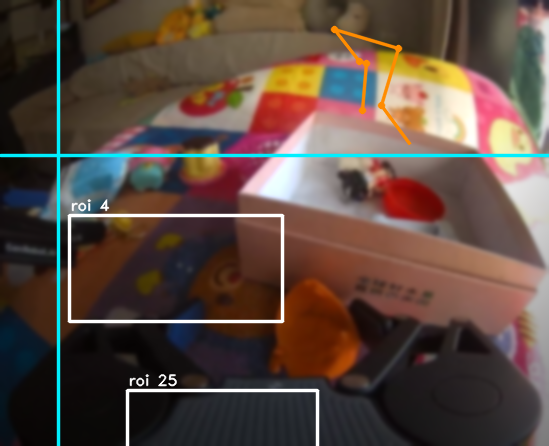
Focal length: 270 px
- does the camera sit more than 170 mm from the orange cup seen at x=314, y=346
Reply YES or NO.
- NO.
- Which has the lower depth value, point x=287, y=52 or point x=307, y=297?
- Point x=307, y=297.
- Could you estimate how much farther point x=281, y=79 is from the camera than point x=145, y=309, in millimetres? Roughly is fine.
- 292 mm.
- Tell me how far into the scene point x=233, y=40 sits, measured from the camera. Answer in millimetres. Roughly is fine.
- 1096 mm.
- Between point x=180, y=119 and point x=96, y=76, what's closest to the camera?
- Point x=180, y=119.
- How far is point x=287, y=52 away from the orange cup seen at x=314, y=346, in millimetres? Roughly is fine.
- 1243 mm.
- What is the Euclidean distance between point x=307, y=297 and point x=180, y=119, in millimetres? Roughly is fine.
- 444 mm.
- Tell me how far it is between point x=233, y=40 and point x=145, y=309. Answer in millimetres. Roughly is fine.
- 1333 mm.
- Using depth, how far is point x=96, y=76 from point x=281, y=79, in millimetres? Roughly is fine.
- 1906 mm.
